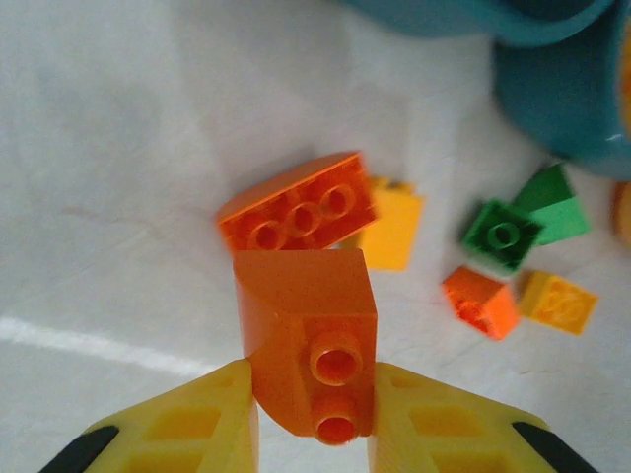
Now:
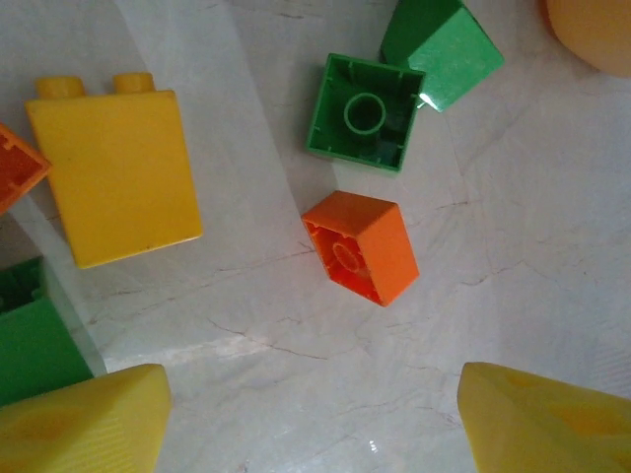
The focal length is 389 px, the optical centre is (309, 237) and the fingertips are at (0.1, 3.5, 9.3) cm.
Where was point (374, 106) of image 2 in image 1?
[507, 234]
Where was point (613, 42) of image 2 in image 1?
out of view
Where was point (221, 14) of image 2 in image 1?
[447, 161]
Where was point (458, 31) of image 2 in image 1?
[567, 207]
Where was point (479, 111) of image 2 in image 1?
[560, 254]
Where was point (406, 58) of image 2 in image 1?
[531, 211]
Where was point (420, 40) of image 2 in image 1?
[543, 205]
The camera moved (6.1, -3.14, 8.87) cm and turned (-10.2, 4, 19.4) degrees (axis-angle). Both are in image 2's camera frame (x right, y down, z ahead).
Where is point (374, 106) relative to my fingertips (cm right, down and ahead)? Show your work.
In image 1: (507, 234)
Lens distortion: small
With the camera's turn undone = (507, 234) rotated by (10.2, -4, -19.4) degrees = (456, 105)
Parallax in x = 456 - 374 = 82 px
Pixels from centre = 456 - 309 = 147 px
Depth = (focal length · move right - pixels from centre · move ahead) / parallax = (389 · 6.1 - 147 · 8.87) / 82 = (2372.9 - 1303.89) / 82 = 1069.01 / 82 = 13.0 cm
Right of the camera = (x - centre x) · depth / focal length = (374 - 309) · 13.0 / 389 = 2.2 cm
Down from the camera = (y - centre y) · depth / focal length = (106 - 237) · 13.0 / 389 = -4.4 cm
From the fingertips = (right, down, depth) - fingertips = (2.2, -4.4, 13.0) - (0.1, 3.5, 9.3) = (2.1, -7.9, 3.7) cm
Between the fingers? no
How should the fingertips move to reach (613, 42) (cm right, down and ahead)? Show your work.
In image 1: out of view, so can't triangulate
Depth ≈ 17.6 cm
Right of the camera ≈ 13.9 cm
Down from the camera ≈ -8.9 cm
From the fingertips = (right, down, depth) - fingertips = (13.9, -8.9, 17.6) - (0.1, 3.5, 9.3) = (13.8, -12.4, 8.3) cm
Between the fingers? no
